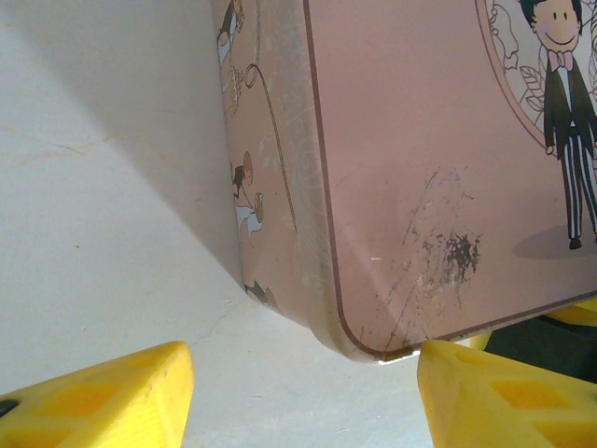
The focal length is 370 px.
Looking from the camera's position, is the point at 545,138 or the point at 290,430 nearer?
the point at 545,138

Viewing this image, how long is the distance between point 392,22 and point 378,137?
0.107 ft

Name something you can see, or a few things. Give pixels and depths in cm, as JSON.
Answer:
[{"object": "scuffed pink rectangular tin box", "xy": [420, 187], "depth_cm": 10.1}, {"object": "pale bench", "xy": [103, 233], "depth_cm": 14.0}]

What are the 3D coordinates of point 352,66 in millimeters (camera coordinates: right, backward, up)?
(14, -94, 40)

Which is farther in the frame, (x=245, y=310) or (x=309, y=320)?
(x=245, y=310)

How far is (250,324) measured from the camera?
0.16m

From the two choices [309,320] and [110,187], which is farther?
[110,187]

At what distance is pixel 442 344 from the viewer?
8.5 cm

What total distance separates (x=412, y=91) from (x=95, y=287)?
130 millimetres

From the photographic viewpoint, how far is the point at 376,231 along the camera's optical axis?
0.311 feet

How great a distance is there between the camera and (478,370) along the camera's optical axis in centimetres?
7.2

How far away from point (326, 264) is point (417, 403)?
0.15 m

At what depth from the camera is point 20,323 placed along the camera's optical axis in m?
0.13

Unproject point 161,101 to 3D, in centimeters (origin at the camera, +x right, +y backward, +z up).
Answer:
(-5.7, -15.1, 5.1)

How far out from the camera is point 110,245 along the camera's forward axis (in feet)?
0.46

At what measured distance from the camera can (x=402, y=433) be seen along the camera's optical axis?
192mm

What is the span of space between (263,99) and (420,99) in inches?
1.85

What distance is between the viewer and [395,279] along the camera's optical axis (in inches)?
3.80
